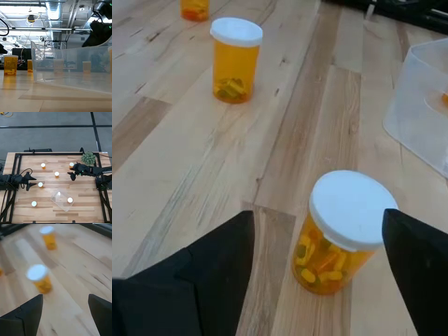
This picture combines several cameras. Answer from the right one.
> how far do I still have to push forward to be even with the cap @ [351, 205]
4.1 centimetres
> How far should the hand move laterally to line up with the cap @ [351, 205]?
Right by 1.8 centimetres
